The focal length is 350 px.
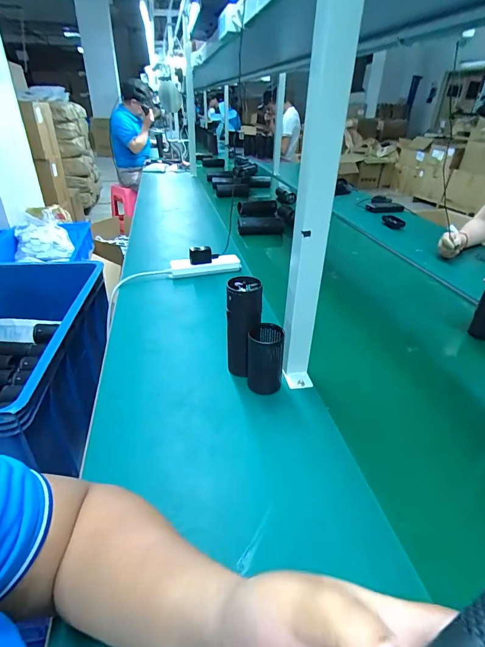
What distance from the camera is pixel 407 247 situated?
1169mm

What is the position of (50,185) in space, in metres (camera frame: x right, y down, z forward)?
(-1.211, -0.872, 2.237)

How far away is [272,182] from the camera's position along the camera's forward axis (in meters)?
2.006

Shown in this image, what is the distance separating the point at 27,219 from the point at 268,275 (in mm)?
1361

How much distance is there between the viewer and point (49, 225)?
1803mm

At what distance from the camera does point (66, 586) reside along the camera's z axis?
0.917 ft

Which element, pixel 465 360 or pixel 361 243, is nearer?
pixel 465 360

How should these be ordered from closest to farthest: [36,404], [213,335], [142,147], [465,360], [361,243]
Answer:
[36,404]
[213,335]
[465,360]
[361,243]
[142,147]

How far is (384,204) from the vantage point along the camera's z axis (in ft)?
5.118

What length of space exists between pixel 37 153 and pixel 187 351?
2.135m

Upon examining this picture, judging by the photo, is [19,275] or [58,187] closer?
[19,275]

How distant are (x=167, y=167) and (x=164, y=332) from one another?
186.5 centimetres

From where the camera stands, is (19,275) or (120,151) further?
(120,151)

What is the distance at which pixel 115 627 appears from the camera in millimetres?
248

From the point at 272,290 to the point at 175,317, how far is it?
60.4 centimetres

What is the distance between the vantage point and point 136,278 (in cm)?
89.4

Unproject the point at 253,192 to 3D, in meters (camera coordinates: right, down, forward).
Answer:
(0.063, -0.734, 1.979)

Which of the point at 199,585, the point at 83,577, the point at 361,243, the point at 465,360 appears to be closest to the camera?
the point at 199,585

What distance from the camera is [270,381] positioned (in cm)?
54.8

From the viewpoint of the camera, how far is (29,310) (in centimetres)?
98.9

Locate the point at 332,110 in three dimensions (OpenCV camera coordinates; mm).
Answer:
(105, -249, 414)

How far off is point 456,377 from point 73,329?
0.846 metres

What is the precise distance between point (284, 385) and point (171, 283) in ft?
1.505
